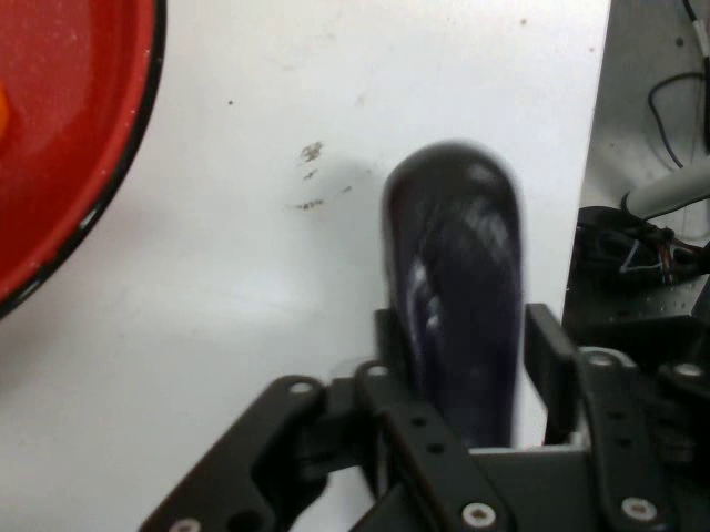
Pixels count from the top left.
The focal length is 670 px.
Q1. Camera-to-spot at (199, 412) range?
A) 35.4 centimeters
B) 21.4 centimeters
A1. B

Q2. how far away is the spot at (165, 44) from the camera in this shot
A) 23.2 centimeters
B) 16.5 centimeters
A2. A

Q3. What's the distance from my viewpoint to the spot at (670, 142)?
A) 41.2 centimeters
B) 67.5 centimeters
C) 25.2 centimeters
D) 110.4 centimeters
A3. D

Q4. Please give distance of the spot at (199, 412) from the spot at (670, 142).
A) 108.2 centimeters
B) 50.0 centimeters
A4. A

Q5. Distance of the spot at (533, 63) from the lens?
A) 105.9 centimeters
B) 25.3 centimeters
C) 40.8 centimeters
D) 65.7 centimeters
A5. B

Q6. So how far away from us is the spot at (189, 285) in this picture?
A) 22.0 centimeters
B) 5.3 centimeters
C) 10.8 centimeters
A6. A

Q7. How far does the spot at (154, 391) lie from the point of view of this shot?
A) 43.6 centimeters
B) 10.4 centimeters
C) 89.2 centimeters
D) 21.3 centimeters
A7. D

